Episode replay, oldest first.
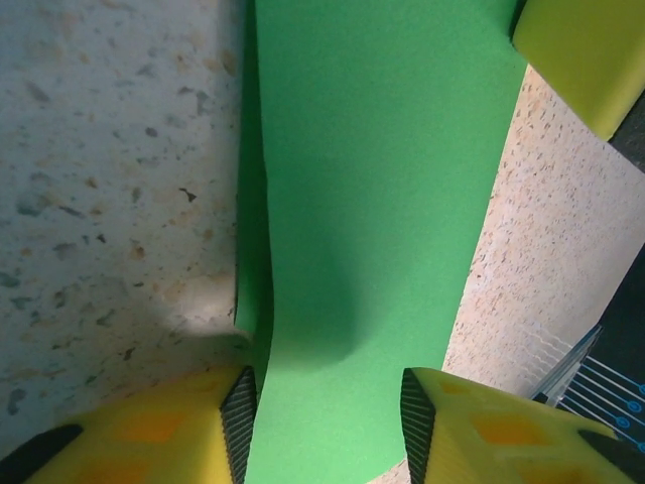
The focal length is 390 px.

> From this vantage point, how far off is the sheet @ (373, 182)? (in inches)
3.8 in
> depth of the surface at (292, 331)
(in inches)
4.0 in
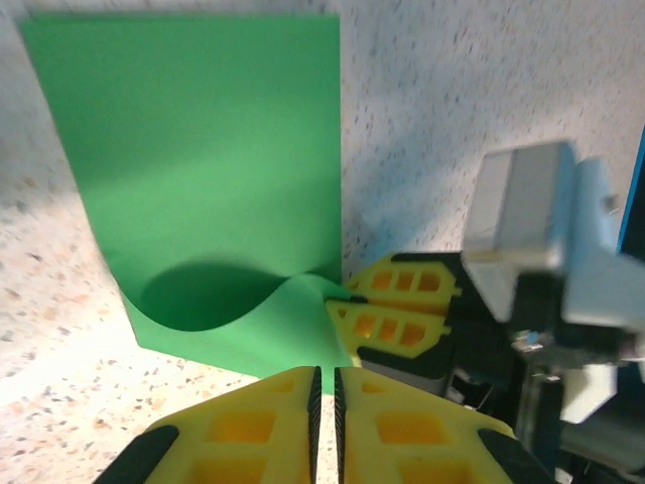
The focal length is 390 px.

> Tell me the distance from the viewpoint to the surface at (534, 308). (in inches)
3.7 in
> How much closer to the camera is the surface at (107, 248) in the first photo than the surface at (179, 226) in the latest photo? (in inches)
3.0 in
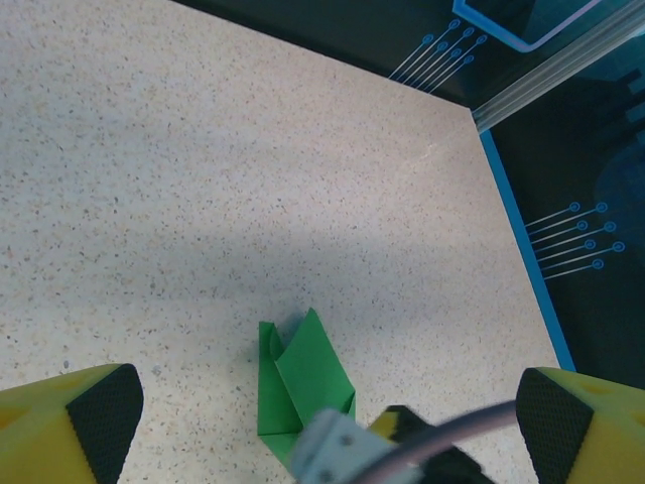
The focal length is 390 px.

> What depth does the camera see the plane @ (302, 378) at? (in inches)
14.1 in
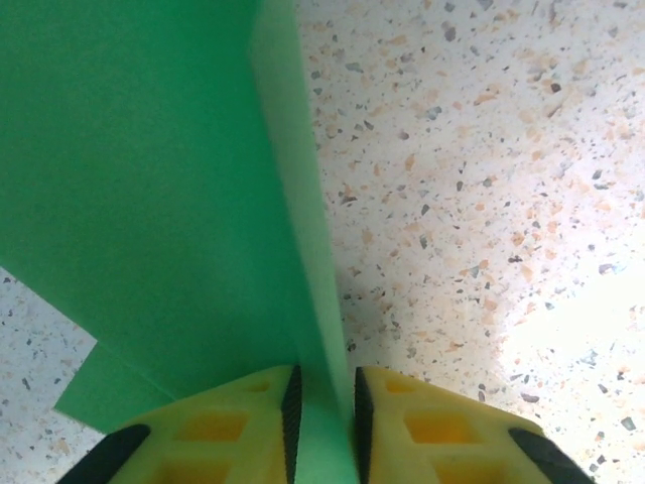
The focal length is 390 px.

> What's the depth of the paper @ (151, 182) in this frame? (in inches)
3.7 in
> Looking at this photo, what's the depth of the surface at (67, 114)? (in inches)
3.6 in
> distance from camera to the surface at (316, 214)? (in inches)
4.0 in
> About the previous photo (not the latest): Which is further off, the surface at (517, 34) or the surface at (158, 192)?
the surface at (517, 34)
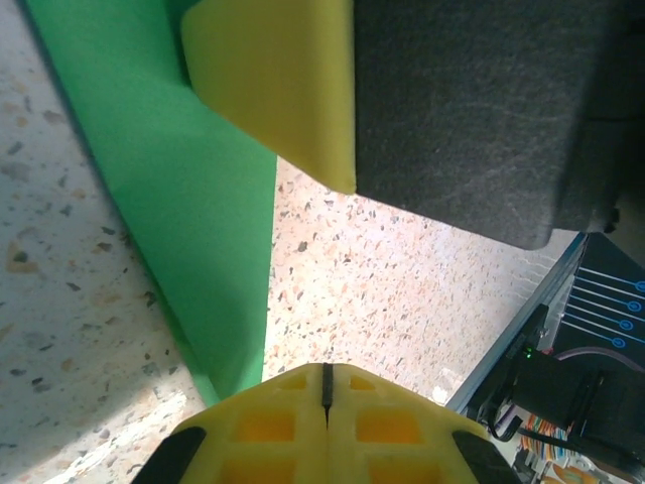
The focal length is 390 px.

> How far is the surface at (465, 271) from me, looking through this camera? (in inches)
9.1 in
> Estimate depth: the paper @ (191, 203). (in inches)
3.3 in
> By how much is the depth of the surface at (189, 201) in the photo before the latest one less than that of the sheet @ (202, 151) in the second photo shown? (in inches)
1.7 in
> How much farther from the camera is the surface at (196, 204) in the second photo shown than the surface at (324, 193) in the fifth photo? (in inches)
0.9 in
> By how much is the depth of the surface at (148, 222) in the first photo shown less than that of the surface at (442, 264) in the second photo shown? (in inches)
4.2 in
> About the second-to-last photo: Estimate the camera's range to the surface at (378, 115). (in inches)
3.9 in
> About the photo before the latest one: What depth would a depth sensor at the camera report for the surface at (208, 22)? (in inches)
3.5 in
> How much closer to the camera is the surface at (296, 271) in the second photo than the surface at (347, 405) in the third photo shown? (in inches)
8.9 in
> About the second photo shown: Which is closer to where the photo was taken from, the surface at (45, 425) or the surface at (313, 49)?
the surface at (45, 425)
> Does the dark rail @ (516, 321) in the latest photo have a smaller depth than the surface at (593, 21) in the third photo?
yes
